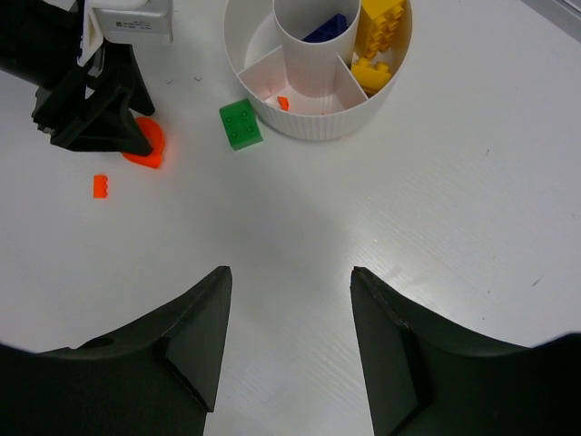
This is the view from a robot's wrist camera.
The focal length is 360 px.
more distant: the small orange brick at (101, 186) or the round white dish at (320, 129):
small orange brick
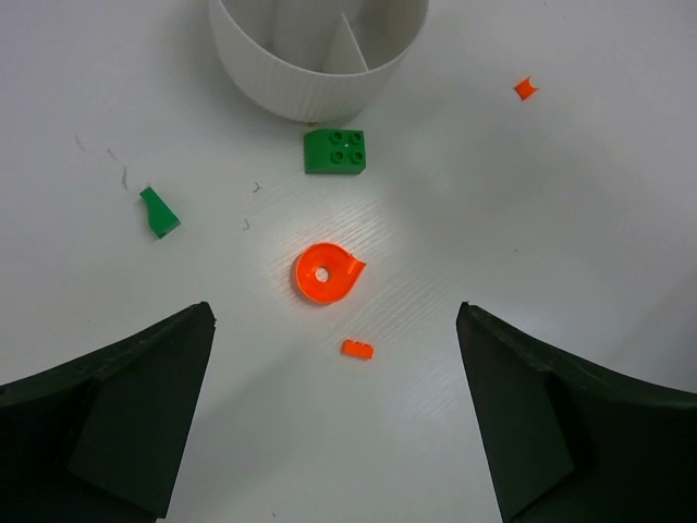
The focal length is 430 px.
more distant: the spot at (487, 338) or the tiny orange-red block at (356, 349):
tiny orange-red block at (356, 349)
